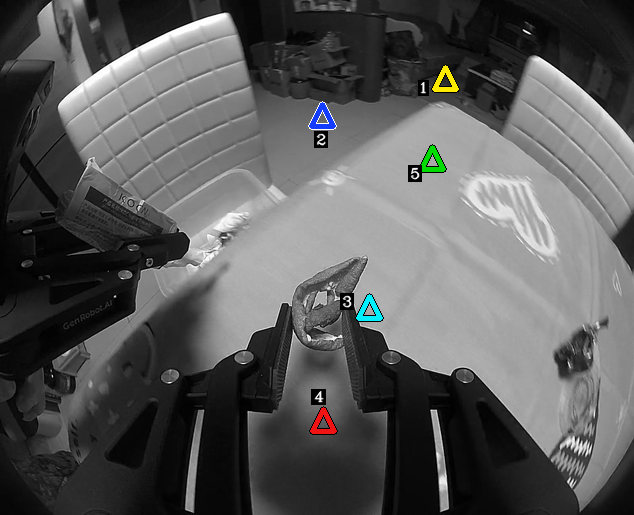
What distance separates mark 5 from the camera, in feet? 0.9 feet
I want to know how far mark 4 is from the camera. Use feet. 0.5 feet
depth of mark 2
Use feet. 5.8 feet
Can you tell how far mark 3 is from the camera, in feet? 0.6 feet
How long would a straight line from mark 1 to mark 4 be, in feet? 13.2 feet
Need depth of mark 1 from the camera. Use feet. 8.2 feet
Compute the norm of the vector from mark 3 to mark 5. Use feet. 0.7 feet
